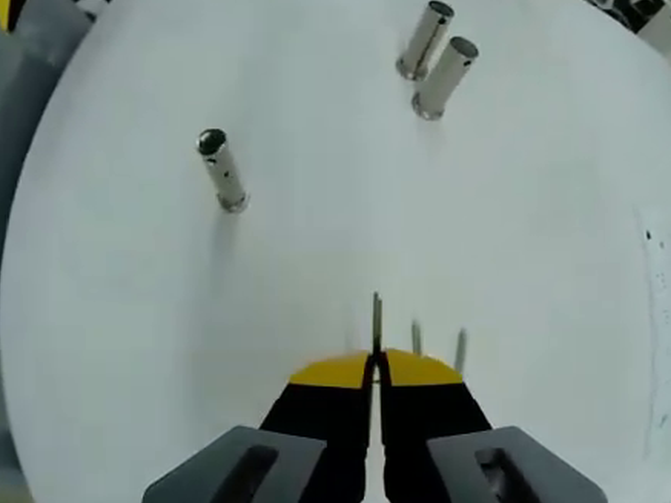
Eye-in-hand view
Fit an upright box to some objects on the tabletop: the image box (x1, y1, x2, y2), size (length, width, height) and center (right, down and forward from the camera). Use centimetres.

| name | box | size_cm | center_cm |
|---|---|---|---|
| silver metal cylinder | [197, 129, 249, 213] | [1.5, 1.4, 6.4] | [-5.4, -3.4, 15.1] |

